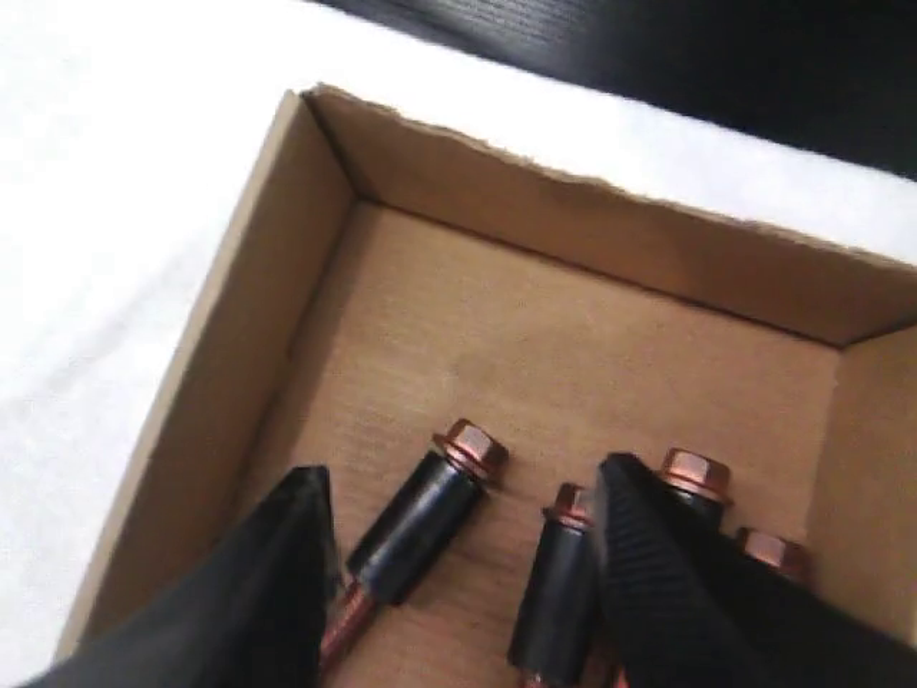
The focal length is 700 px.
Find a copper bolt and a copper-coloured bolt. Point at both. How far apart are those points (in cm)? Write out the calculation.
Copper bolt: at (689, 472), depth: about 18.2 cm
Copper-coloured bolt: at (797, 559), depth: about 18.1 cm
Offset across the image: about 3.4 cm
Depth offset = 18.2 - 18.1 = 0.1 cm
Distance = sqrt(offset across the image^2 + depth offset^2) = sqrt(3.4^2 + 0.1^2) = 3.4 cm
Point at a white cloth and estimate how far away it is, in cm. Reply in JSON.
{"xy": [138, 106], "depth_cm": 20.7}
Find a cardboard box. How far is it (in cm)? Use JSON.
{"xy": [409, 280], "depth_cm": 19.7}
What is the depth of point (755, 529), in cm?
18.6
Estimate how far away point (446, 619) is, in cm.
18.1
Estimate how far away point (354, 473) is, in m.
0.188
